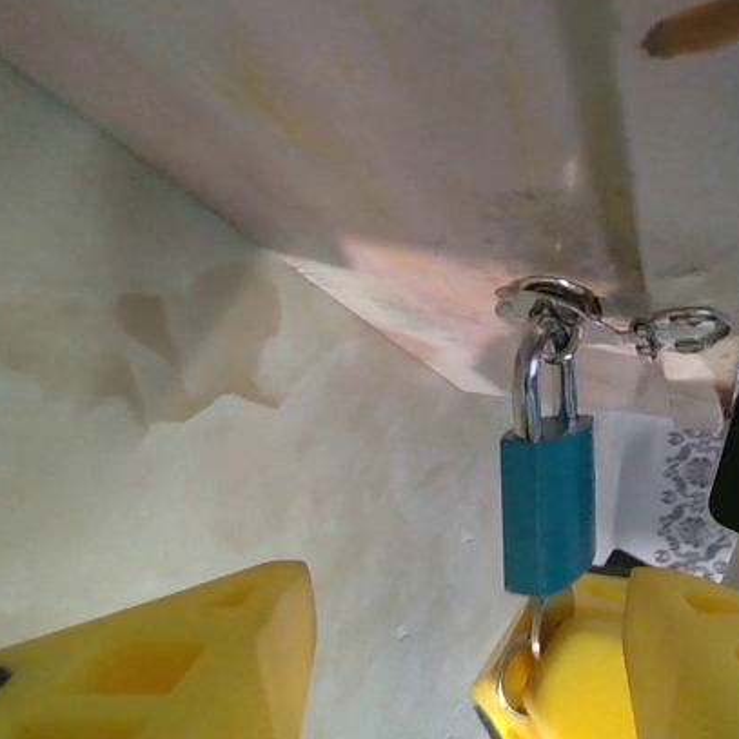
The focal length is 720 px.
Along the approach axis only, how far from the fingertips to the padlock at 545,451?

roughly 0.8 in

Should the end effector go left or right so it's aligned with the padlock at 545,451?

right

